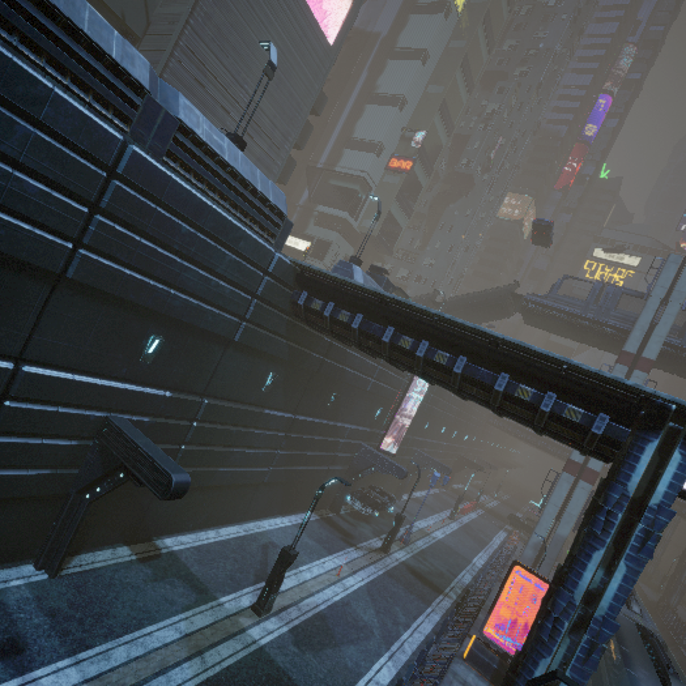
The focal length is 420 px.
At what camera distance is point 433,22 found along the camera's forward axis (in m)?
50.5

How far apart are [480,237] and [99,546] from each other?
69083mm

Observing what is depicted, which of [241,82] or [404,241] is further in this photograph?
[404,241]

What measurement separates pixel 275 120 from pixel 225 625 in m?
26.7

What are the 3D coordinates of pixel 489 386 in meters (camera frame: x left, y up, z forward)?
(-4.46, -1.34, 12.68)

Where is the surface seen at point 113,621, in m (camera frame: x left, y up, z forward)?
(6.49, -7.86, 11.48)

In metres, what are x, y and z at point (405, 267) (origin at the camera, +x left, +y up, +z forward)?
(-9.98, 11.93, 67.11)

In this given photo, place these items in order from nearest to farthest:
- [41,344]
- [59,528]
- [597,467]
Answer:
[41,344], [59,528], [597,467]

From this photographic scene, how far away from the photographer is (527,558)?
99.6ft

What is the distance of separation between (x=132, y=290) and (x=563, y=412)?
484 inches

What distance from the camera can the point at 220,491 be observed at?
18129mm

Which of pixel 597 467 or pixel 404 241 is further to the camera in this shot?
pixel 404 241

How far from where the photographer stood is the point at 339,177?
51.9 metres

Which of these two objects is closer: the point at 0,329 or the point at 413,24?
the point at 0,329

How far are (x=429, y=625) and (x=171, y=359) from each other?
16.8 meters

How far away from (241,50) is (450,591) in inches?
1282

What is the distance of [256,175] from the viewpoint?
14.5 metres

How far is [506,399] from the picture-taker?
1238 cm

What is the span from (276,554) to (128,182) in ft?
53.2

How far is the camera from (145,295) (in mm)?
11962

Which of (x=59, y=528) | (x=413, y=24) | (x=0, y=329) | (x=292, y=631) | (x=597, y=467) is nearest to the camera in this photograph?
(x=0, y=329)

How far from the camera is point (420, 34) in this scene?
2004 inches

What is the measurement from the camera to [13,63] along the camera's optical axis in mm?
8223
